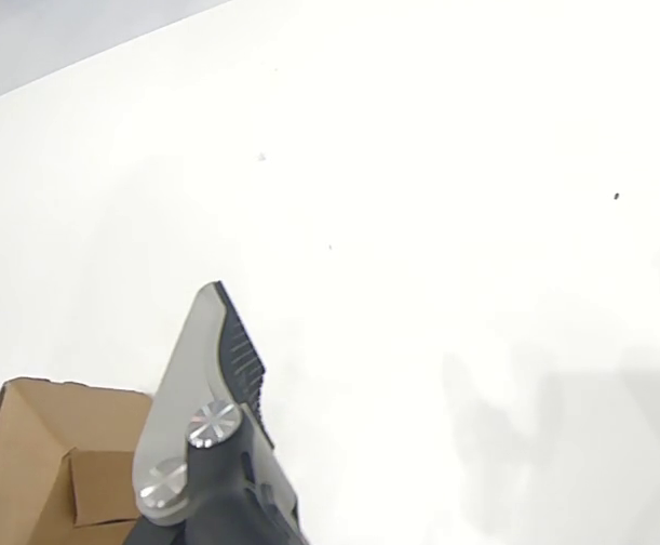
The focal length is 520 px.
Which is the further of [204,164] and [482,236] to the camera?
[204,164]

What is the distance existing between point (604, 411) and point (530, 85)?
0.187m

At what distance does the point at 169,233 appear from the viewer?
0.426 m

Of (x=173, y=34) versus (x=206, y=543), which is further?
(x=173, y=34)

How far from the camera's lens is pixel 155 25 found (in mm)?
2097

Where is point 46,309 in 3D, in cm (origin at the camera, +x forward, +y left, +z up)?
(48.2, 22.1, -3.1)

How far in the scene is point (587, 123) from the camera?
0.831 ft

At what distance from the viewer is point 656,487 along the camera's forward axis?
18.4 centimetres

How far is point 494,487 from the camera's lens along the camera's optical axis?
224mm

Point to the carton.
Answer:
[45, 491]

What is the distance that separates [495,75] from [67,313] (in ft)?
1.225

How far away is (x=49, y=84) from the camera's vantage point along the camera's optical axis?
2.101 ft

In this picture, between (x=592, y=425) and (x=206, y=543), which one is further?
(x=592, y=425)

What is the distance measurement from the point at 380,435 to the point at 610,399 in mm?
116

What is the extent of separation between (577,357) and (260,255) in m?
0.215

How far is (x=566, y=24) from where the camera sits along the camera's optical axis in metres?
0.281

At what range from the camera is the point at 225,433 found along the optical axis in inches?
3.38

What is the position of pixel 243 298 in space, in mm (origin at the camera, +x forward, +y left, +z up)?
(357, 50, -18)
